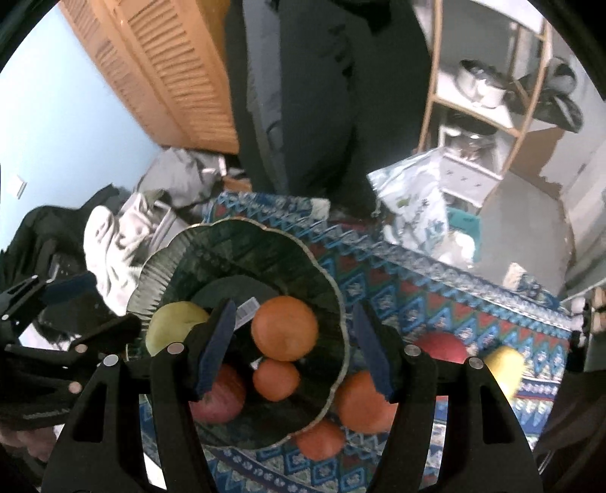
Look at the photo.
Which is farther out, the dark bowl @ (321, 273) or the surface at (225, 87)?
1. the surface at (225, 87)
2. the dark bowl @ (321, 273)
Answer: 1
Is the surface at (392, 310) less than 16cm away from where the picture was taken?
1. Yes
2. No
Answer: 2
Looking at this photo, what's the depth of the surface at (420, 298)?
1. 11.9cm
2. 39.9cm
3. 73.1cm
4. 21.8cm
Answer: 4
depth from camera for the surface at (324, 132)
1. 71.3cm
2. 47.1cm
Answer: 2
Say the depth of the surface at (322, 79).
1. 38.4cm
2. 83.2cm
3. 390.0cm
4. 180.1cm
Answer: 1
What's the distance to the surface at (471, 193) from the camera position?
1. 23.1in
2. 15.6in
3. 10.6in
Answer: 1
